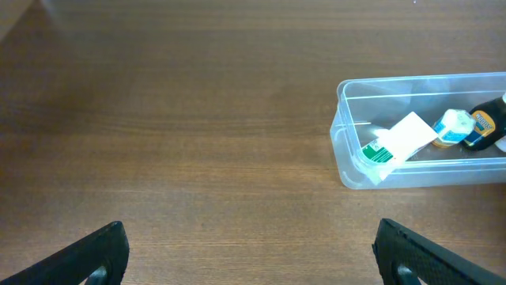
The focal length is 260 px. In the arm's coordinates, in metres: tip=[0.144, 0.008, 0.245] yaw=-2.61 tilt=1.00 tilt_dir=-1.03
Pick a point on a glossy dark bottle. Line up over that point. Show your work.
Glossy dark bottle: at (489, 112)
Going straight down, the gripper lands at: (254, 277)
Gap right in the picture ≈ 0.328 m
Gap up in the picture ≈ 0.203 m
Picture right, in the arm's axes = (cos(yaw), sin(yaw)) = (cos(-2.61), sin(-2.61)) = (-0.862, -0.507)
Picture up, in the arm's axes = (-sin(yaw), cos(yaw)) = (0.507, -0.862)
Move = gap right * picture right + gap up * picture up = 0.328 * (-0.862, -0.507) + 0.203 * (0.507, -0.862) = (-0.180, -0.341) m
New position = tip + move = (0.144, 0.008) + (-0.180, -0.341) = (-0.036, -0.333) m
Length of the move = sqrt((-0.180)^2 + (-0.341)^2) = 0.386 m
Lined up before moving (within 0.02 m)? 0.386 >= 0.02, so no
